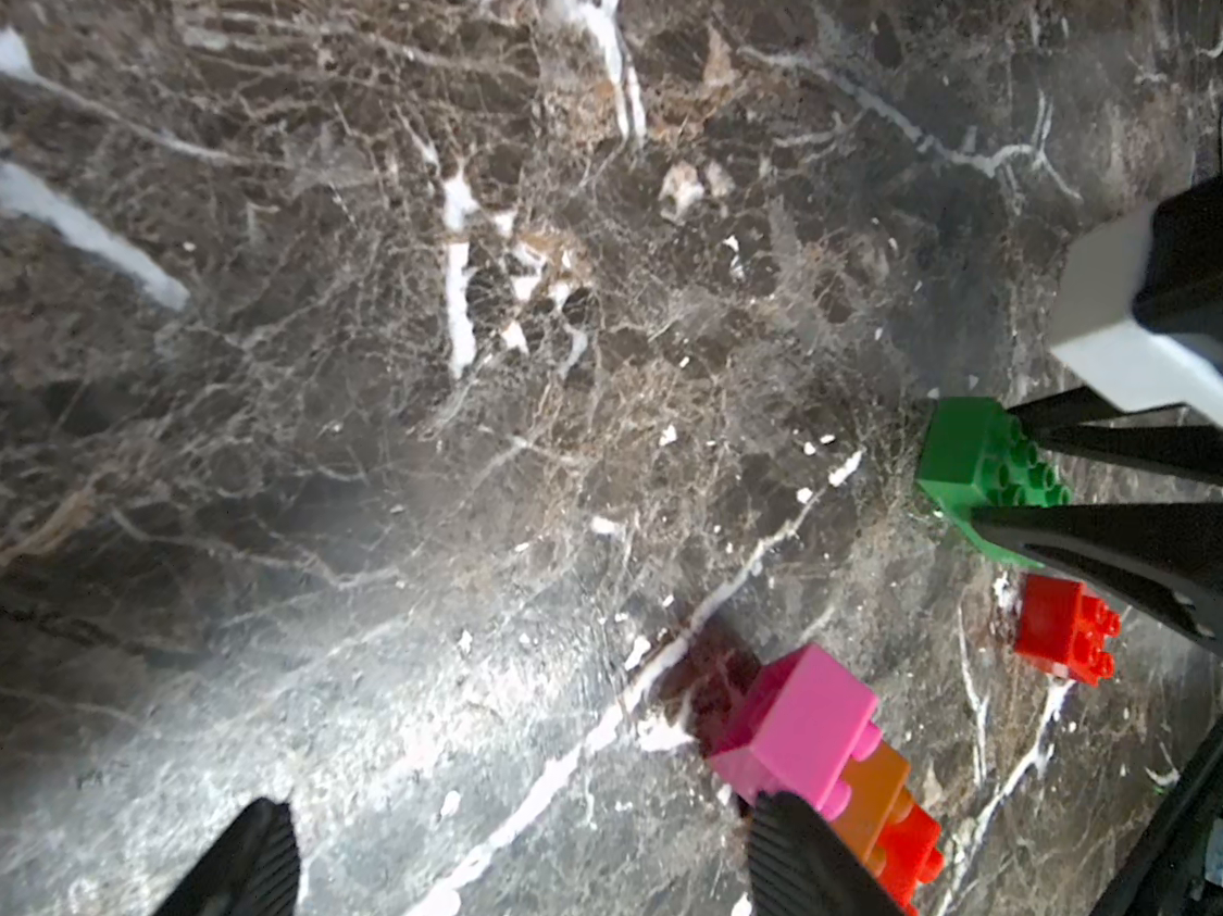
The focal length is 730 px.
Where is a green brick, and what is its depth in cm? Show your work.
Pixel: (983, 465)
Edge pixels: (950, 518), (1032, 442)
Apparent size = √((1032 - 950)² + (518 - 442)²) = 112 px
Physical size ≈ 3.6 cm
Depth = focal length × physical size / apparent size = 730 × 3.6 / 112 = 23.5 cm
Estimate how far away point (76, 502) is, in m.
0.115
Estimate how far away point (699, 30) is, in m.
0.191
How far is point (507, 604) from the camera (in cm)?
16.1
